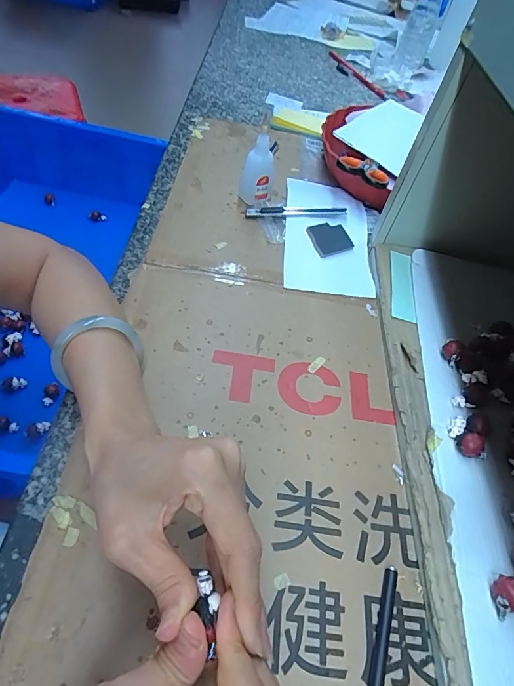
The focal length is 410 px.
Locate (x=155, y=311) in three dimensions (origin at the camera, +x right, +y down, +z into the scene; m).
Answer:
(-0.100, -0.030, 0.396)

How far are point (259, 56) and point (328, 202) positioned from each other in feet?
2.019

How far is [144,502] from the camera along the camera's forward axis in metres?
0.202

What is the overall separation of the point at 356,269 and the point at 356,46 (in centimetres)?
97.3

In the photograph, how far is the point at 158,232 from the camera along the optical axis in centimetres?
47.3

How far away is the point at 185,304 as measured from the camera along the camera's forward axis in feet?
1.335

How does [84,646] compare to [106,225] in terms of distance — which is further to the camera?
[106,225]

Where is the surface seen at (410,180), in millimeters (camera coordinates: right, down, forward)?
(165, -174, 434)

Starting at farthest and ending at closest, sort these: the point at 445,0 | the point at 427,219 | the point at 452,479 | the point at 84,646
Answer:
the point at 445,0, the point at 427,219, the point at 452,479, the point at 84,646

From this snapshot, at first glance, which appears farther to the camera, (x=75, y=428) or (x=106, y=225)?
(x=106, y=225)

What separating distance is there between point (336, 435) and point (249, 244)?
0.250m

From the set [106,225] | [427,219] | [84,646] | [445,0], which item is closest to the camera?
[84,646]

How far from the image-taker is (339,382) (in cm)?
37.8

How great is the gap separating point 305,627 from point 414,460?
14.6 centimetres

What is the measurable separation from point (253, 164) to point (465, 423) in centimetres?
37.3

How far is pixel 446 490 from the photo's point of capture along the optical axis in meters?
0.307

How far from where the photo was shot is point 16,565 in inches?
10.33

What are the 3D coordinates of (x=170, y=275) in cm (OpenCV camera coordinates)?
(-9.2, -7.2, 43.0)

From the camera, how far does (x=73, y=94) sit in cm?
129.5

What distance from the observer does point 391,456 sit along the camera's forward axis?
0.340m

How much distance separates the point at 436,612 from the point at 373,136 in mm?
601

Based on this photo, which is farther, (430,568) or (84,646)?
(430,568)

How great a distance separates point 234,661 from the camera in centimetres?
16.9
